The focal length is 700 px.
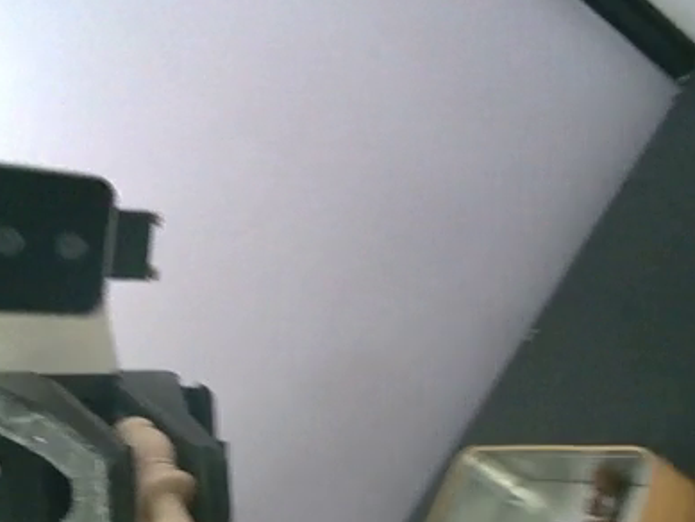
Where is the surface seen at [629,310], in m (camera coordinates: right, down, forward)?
(0.224, 0.041, 0.589)

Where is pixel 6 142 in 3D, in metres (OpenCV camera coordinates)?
(-0.312, -0.110, 0.618)

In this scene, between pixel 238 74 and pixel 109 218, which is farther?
pixel 238 74

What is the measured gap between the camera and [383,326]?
2.392ft

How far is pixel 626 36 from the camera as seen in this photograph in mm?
798

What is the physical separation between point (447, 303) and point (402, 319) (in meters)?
0.052

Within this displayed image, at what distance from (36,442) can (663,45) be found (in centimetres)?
80.3

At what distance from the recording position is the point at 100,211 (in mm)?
200

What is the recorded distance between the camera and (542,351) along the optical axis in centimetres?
65.3

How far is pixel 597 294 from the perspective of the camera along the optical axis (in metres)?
0.640

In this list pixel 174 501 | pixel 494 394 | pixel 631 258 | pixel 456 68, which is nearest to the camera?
pixel 174 501

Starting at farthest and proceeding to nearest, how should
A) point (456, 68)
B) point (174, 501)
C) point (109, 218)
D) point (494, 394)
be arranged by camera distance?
point (456, 68) → point (494, 394) → point (109, 218) → point (174, 501)

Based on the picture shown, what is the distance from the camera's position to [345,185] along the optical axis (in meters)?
0.714

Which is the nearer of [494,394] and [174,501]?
[174,501]

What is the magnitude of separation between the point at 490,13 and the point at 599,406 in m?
0.419

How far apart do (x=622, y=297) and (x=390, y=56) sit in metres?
0.321

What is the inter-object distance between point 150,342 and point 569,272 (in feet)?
1.336

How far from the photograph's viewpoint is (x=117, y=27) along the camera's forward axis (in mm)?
647

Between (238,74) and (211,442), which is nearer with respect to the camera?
(211,442)

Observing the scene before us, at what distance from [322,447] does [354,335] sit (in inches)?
4.76

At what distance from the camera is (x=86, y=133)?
2.098 ft

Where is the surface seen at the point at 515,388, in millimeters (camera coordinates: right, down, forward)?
(151, 117, 651)

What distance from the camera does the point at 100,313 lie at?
20.4cm
